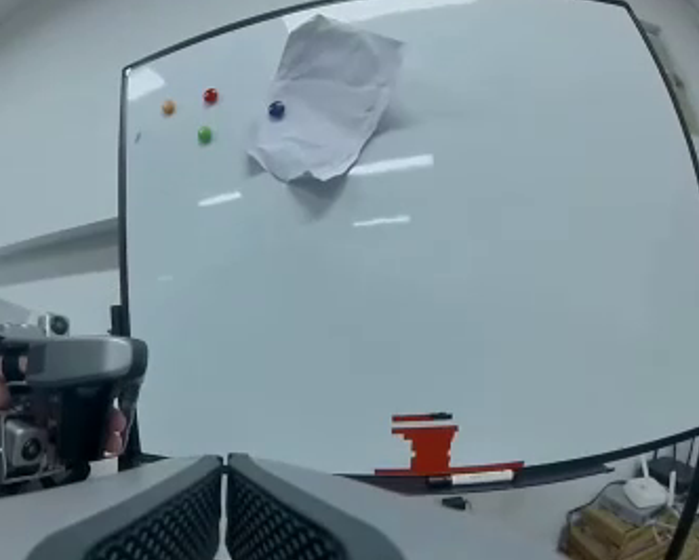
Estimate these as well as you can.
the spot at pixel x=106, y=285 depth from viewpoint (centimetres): 96.1
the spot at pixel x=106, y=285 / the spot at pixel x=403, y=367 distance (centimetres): 109.5
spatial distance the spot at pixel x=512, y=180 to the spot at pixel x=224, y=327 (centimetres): 54.1
